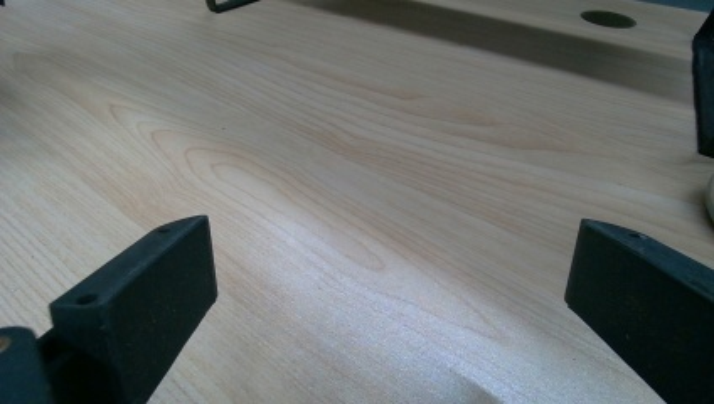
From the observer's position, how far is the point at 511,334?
0.480 ft

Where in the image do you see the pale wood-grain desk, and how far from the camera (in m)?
(354, 177), 0.211 m

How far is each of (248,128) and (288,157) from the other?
0.04m

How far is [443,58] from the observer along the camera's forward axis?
1.087 feet

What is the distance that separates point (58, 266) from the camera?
162 mm

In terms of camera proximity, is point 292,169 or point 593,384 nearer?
point 593,384

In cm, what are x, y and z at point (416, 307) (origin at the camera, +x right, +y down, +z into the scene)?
(2.5, 4.4, 15.3)

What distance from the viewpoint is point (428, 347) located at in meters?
0.14

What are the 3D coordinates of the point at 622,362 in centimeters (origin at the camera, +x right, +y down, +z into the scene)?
(10.1, 6.1, 13.9)

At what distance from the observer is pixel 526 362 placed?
0.14 metres

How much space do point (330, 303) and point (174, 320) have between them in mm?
86

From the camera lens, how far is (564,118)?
0.27 metres

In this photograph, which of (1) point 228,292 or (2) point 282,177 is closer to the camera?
(1) point 228,292

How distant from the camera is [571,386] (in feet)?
0.43

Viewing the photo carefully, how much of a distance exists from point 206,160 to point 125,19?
0.27m

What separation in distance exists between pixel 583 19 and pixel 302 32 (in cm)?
32.5

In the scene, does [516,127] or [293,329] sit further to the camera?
[516,127]

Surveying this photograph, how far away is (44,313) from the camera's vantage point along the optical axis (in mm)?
147

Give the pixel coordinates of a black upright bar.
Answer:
(706, 90)
